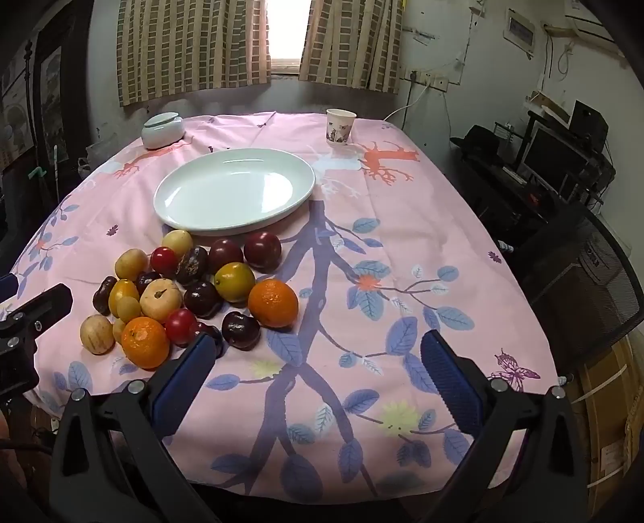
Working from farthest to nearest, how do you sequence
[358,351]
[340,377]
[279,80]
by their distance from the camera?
1. [279,80]
2. [358,351]
3. [340,377]

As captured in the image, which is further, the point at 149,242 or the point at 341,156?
the point at 341,156

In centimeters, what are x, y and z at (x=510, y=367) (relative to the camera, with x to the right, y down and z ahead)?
(20.1, 11.0, 18.4)

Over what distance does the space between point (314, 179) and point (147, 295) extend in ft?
0.90

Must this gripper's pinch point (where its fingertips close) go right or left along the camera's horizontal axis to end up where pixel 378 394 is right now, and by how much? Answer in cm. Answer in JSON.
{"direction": "right", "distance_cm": 4.5}

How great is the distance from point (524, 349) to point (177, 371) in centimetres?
31.8

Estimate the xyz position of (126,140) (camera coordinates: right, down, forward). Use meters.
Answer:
(-1.240, -0.794, 1.086)

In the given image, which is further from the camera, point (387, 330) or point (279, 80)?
point (279, 80)

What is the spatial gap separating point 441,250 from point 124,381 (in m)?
0.39

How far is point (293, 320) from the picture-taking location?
213mm

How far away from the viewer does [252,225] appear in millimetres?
282

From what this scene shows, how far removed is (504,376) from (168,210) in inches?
18.60

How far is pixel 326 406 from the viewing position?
6.18 inches

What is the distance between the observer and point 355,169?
45.6 centimetres

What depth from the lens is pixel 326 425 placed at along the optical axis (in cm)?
14.8

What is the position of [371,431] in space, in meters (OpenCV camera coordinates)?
(0.039, 0.124, 0.149)

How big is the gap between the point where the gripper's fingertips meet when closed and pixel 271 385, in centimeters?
7.8

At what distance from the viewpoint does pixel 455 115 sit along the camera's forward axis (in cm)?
106.3

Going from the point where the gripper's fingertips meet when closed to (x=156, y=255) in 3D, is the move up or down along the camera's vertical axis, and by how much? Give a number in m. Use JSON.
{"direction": "up", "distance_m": 0.045}

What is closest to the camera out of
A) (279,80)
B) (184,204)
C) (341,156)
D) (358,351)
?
(358,351)

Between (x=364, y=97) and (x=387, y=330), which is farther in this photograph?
(x=364, y=97)

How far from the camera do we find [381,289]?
0.838 ft

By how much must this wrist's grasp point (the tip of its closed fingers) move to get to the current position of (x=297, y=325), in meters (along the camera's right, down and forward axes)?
(-0.021, 0.022, 0.097)

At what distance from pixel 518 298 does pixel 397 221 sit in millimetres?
211

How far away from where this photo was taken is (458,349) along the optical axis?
21.1 centimetres

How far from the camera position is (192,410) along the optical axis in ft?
0.47

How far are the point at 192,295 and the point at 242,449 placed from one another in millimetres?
144
